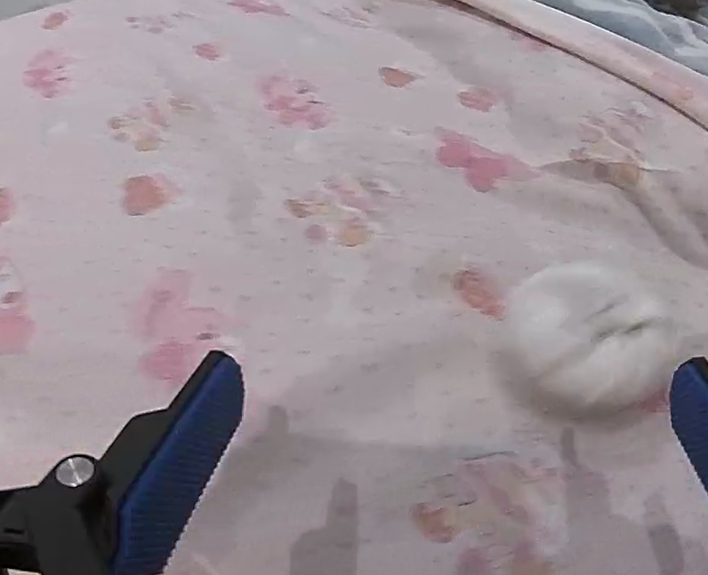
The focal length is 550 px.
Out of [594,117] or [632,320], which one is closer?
[632,320]

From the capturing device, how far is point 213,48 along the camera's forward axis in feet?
1.226

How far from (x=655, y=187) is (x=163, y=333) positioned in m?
0.263

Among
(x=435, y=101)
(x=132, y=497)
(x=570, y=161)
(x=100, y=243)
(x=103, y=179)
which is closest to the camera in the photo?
(x=132, y=497)

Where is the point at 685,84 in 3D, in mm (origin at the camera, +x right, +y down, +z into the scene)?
(201, -121, 273)

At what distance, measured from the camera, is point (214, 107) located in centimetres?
31.8

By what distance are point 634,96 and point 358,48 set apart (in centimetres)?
21.6

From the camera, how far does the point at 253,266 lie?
23.4 centimetres

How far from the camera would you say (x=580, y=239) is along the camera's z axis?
0.869 ft

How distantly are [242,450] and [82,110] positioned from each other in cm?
24.7

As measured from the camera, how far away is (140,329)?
8.07 inches

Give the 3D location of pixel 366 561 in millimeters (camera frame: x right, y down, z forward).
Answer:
(0, 84, 154)

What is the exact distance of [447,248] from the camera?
252mm

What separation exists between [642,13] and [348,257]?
30.2 centimetres

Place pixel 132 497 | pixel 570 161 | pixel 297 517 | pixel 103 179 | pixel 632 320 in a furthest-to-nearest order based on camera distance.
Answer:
1. pixel 570 161
2. pixel 103 179
3. pixel 632 320
4. pixel 297 517
5. pixel 132 497

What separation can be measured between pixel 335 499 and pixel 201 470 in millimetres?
77

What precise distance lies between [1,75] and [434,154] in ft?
1.074

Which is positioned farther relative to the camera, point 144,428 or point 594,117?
point 594,117

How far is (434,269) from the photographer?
24.2cm

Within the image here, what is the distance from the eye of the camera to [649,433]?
0.623 ft

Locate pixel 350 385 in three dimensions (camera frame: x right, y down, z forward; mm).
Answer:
(-2, 36, 198)

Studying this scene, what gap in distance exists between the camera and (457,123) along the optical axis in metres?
0.333

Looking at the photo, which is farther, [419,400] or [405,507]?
[419,400]
